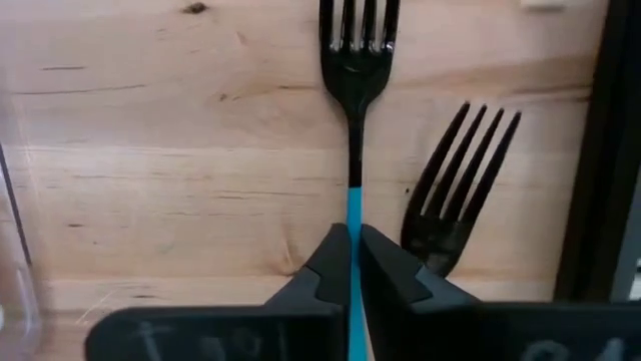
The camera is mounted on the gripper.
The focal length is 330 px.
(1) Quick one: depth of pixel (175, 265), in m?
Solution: Depth: 0.103 meters.
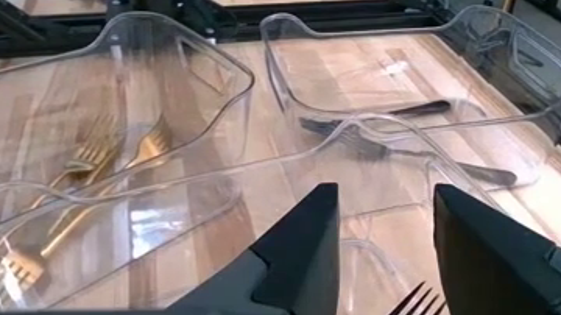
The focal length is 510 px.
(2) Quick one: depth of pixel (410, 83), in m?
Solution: Depth: 0.570 meters.
